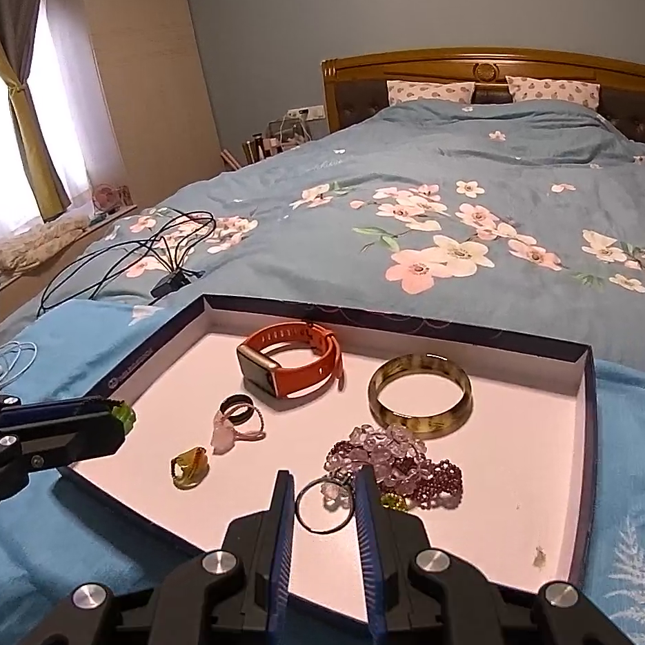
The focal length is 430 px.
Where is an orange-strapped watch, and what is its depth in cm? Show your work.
Location: (263, 370)
Opposite edges: (240, 367), (340, 351)
Apparent span = sqrt((340 - 240)^2 + (367 - 351)^2) = 101 px
Physical span: about 6.7 cm
Depth = focal length * physical span / apparent span = 430 * 6.7 / 101 = 28.5 cm
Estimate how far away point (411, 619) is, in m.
0.07
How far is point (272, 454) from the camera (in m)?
0.23
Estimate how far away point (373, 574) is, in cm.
7.9
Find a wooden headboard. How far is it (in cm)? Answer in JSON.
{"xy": [631, 98], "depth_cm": 119.6}
